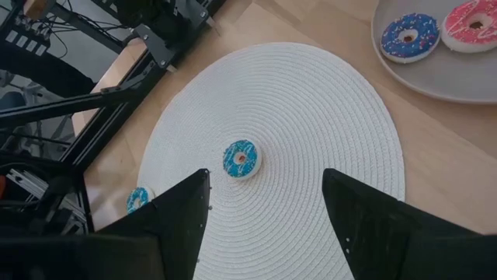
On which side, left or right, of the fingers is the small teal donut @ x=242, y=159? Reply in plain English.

Left for the small teal donut @ x=242, y=159.

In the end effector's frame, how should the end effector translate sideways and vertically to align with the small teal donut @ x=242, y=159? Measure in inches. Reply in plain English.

It's 1 inch left and 3 inches down.

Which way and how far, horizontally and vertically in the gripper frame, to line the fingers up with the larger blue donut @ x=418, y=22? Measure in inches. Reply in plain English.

Go 6 inches right and 3 inches up.

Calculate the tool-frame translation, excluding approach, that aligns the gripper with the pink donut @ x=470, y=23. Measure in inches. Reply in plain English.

Go 7 inches right and 3 inches up.

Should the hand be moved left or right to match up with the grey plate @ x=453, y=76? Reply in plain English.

right

